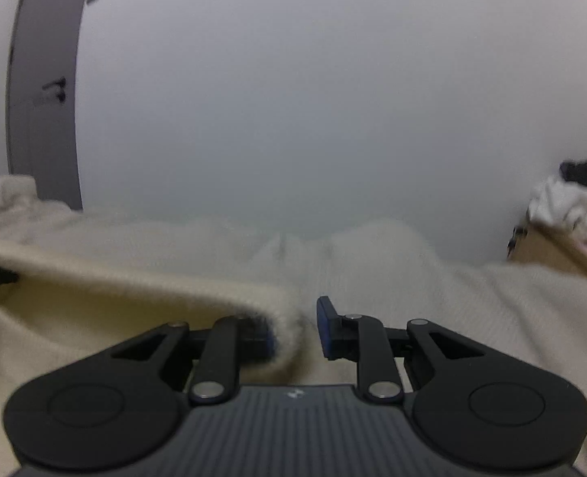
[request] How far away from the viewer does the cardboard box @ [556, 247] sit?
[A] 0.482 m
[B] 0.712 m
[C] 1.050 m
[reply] A
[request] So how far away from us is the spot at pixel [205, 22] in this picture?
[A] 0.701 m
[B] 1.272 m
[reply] A
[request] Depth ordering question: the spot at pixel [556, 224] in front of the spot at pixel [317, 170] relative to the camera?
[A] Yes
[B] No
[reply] A
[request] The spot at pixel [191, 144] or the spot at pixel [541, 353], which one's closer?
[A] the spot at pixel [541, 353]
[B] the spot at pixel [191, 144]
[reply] A
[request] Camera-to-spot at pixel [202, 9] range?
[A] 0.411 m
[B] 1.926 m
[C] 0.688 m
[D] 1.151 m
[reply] C
